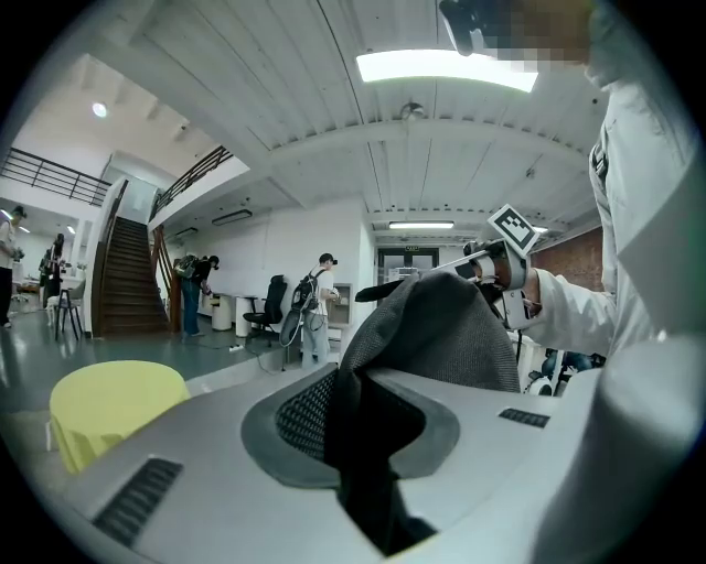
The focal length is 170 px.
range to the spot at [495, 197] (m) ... 2.20
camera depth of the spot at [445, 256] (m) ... 4.59
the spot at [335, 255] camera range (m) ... 2.67
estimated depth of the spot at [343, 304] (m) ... 2.49
